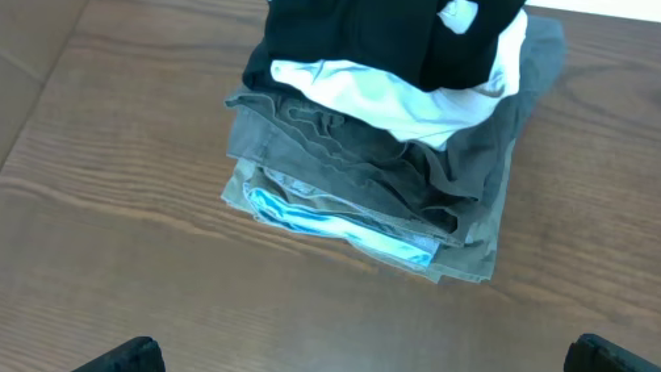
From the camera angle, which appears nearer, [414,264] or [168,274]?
[414,264]

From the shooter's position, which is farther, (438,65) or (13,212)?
(13,212)

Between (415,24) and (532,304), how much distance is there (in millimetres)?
276

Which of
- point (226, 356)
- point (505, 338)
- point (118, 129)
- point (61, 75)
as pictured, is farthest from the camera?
point (61, 75)

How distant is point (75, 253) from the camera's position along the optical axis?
482mm

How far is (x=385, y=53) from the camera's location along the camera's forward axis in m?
0.347

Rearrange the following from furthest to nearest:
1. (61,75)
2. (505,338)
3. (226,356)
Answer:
1. (61,75)
2. (226,356)
3. (505,338)

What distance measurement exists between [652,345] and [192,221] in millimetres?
470

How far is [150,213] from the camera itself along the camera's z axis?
0.485 m

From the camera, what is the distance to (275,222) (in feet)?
1.374

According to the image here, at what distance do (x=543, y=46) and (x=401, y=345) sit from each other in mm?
309

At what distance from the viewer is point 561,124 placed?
17.55 inches

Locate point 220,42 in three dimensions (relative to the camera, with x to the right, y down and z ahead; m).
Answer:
(-0.137, -0.178, 0.555)

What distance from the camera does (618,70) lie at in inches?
18.00

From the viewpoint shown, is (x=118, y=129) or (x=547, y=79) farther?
(x=118, y=129)

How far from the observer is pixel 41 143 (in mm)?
541

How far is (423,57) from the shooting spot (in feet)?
1.111

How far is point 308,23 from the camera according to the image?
0.361m

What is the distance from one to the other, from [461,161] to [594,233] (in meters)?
0.174

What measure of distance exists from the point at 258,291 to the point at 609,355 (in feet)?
1.274

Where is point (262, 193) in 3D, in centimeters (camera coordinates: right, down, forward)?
(-6.3, 0.8, 40.8)

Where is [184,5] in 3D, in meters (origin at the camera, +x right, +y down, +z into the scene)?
(-0.190, -0.235, 0.586)

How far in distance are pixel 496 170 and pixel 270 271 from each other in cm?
24.3
